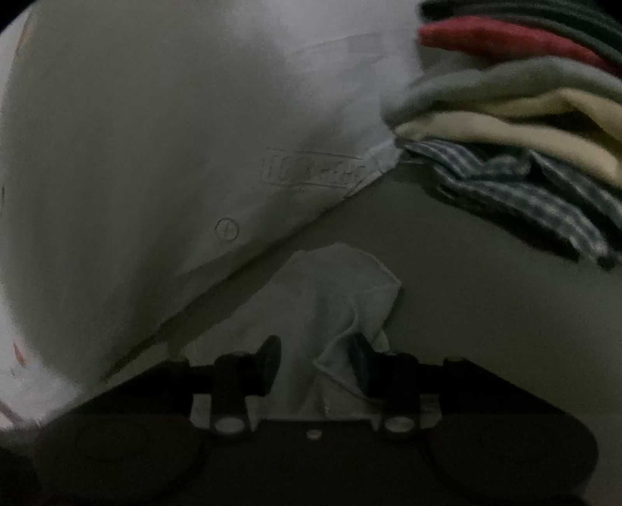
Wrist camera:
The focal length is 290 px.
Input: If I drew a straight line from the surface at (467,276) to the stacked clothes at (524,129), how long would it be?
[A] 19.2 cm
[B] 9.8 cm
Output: [B] 9.8 cm
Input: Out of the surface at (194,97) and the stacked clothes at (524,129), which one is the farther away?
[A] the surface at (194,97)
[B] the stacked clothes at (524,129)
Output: [A] the surface at (194,97)
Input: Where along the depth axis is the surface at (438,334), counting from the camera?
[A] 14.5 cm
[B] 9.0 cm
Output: [A] 14.5 cm
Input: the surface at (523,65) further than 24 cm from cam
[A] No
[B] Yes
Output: [A] No
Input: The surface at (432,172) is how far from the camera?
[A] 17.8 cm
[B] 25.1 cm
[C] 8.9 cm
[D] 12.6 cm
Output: [B] 25.1 cm
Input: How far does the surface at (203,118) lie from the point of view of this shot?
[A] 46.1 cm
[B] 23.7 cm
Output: [B] 23.7 cm
